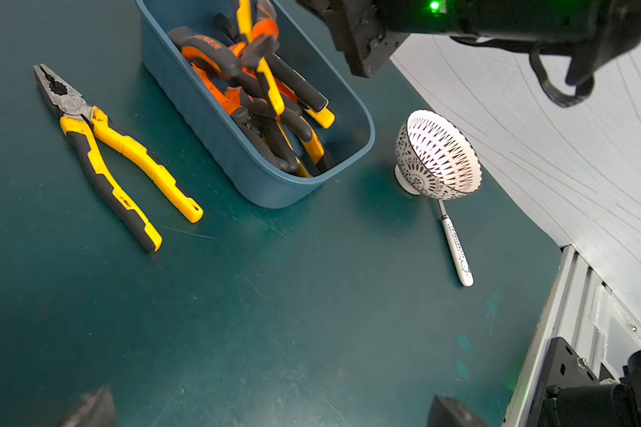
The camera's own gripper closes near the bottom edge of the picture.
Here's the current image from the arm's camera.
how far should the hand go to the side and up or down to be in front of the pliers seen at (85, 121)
14.8 centimeters to the left, 3.9 centimeters up
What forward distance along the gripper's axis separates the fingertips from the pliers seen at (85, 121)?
20.9 centimeters
